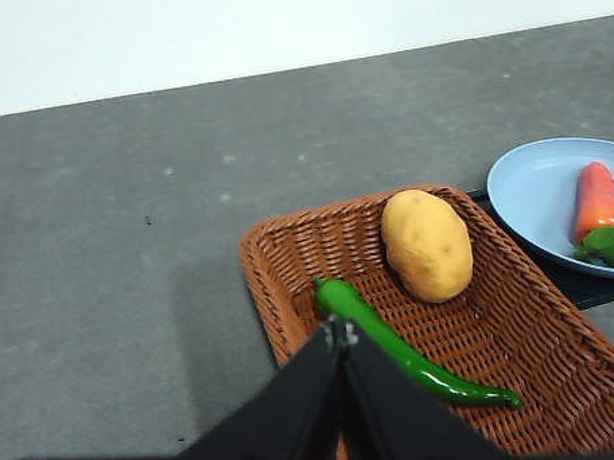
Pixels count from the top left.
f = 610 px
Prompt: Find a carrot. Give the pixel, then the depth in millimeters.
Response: (598, 199), 534mm

